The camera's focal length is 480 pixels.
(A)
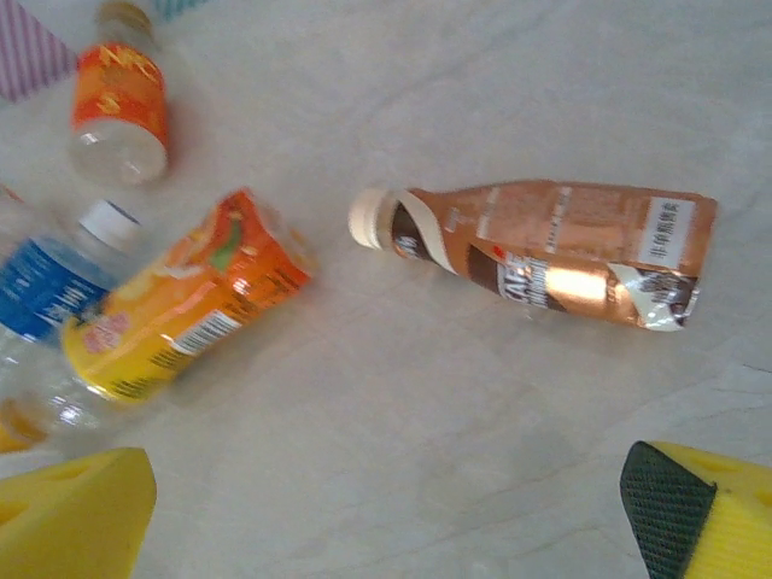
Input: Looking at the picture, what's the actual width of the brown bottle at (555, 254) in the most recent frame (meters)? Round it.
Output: 0.05 m
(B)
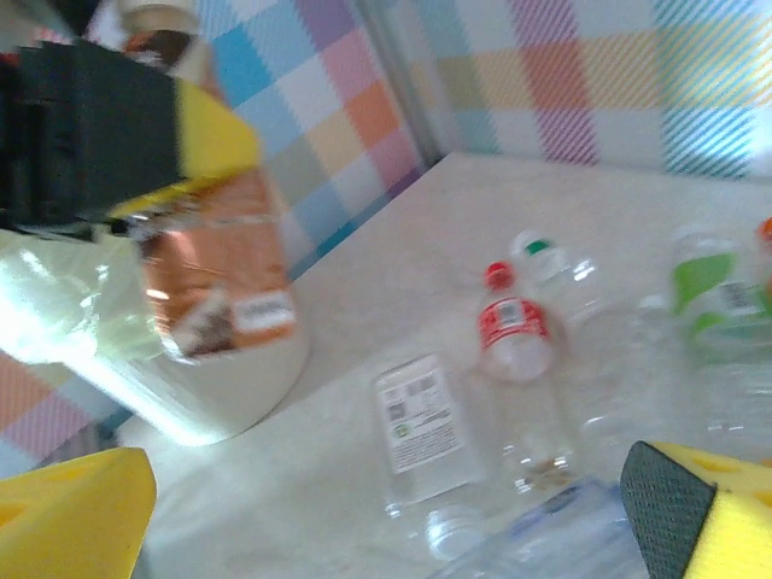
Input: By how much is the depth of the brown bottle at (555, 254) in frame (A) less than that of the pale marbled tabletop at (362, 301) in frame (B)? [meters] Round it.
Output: 0.45 m
